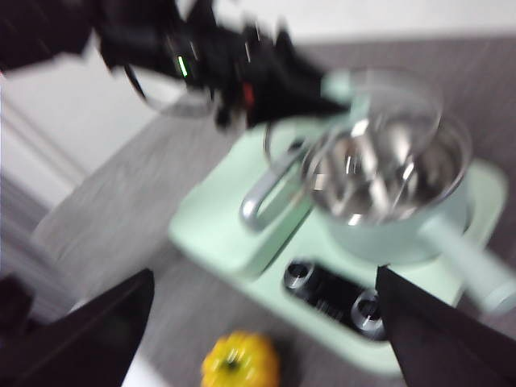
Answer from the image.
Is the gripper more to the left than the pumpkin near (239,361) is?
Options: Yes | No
No
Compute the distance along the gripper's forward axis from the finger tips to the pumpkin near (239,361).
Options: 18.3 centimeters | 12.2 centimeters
18.3 centimeters
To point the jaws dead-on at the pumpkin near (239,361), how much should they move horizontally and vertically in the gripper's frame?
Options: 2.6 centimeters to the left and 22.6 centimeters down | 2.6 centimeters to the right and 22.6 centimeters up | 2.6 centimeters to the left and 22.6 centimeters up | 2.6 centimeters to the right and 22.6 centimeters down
2.6 centimeters to the left and 22.6 centimeters down
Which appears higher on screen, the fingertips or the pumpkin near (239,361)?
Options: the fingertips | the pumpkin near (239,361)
the fingertips
